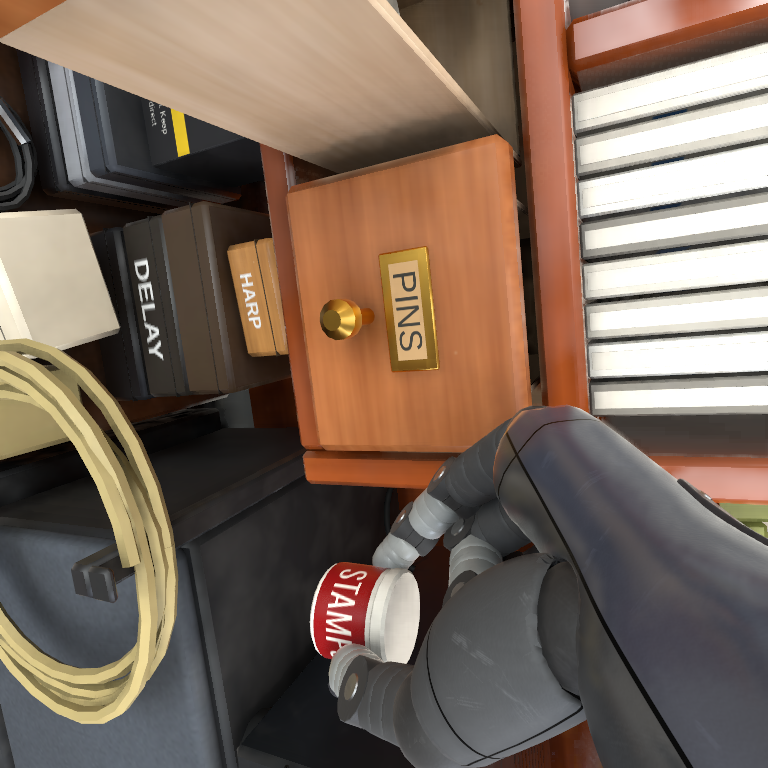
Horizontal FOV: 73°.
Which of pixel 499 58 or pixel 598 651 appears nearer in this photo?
pixel 598 651

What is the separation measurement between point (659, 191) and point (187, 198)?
43.7 centimetres

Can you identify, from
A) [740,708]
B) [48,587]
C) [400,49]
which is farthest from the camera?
[48,587]

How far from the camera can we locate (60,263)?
0.367 metres

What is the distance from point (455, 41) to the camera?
296mm

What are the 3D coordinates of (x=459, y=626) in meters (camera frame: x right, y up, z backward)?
(0.014, -0.046, -0.098)

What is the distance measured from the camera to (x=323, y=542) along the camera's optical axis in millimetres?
415

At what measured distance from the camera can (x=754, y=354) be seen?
189 mm

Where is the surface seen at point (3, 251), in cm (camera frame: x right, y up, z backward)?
(-24.5, 8.5, -33.4)

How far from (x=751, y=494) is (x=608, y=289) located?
0.091 m

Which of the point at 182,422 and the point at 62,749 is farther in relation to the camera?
the point at 182,422

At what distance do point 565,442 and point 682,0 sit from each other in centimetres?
16.4

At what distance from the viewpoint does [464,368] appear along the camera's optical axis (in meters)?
0.210

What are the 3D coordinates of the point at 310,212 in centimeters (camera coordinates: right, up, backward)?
(-3.2, 7.5, -22.7)

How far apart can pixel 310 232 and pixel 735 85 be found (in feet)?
0.543

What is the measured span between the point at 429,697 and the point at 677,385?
157mm

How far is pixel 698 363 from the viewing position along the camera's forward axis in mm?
197

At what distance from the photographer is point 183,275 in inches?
16.29

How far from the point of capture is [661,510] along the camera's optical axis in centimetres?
8.8

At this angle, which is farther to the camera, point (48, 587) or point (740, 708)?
point (48, 587)

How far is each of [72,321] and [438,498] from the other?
1.065 feet

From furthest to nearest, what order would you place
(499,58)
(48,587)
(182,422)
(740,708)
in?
(182,422), (48,587), (499,58), (740,708)

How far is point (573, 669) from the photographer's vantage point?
8.5 cm
